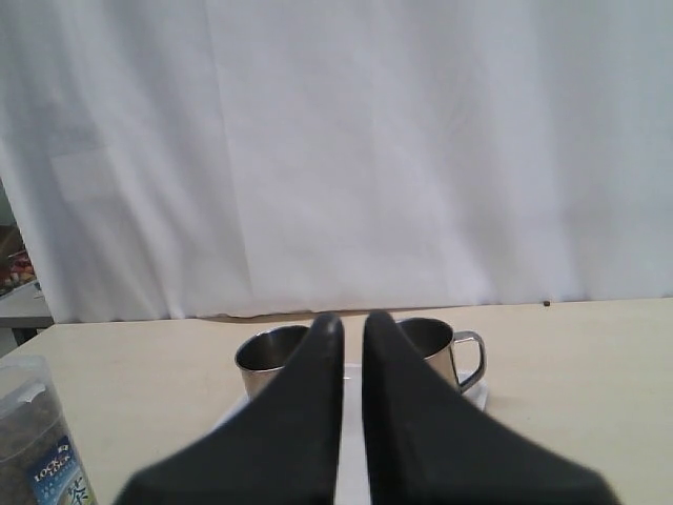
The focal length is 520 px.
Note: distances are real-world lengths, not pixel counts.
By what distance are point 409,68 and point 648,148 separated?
277 millimetres

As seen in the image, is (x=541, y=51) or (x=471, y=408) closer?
(x=471, y=408)

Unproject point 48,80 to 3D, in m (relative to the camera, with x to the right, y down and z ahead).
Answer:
(-0.413, -0.218, 0.754)

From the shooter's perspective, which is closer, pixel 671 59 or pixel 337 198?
pixel 671 59

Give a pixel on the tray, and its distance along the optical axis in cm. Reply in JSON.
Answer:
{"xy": [351, 432], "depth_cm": 49.2}

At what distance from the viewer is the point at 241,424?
0.07 m

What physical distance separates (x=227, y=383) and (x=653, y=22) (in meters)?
0.61

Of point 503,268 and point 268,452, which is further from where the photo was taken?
point 503,268

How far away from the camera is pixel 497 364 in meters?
0.55

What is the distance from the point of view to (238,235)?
29.51 inches

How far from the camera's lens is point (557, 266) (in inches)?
25.42

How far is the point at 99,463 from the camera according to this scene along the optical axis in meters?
0.53

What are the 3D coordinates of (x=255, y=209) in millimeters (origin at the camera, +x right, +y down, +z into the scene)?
(-113, -31, 727)

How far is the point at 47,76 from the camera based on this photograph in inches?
29.61

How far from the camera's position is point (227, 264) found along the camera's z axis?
0.77m

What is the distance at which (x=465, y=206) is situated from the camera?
0.65 metres

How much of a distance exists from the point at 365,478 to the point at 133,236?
0.54 m

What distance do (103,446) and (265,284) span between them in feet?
0.96
